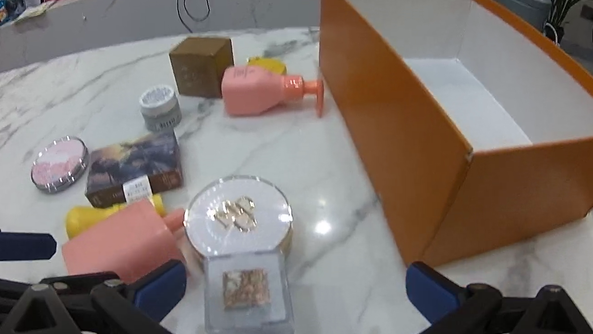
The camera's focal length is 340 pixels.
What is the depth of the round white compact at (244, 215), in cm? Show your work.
Physical size ≈ 7.5 cm
Edges: (185, 218), (291, 213)
Size in the image = sqrt((291 - 185)^2 + (218 - 213)^2) = 106 px
Distance = focal length * physical size / size in the image = 340 * 7.5 / 106 = 24.1 cm
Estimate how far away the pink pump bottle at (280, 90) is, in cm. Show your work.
Physical size ≈ 10.2 cm
Edges: (221, 90), (323, 91)
Size in the image = sqrt((323 - 221)^2 + (91 - 90)^2) = 102 px
Distance = focal length * physical size / size in the image = 340 * 10.2 / 102 = 34.0 cm
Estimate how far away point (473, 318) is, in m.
0.07
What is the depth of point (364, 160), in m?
0.29
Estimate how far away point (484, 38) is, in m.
0.37
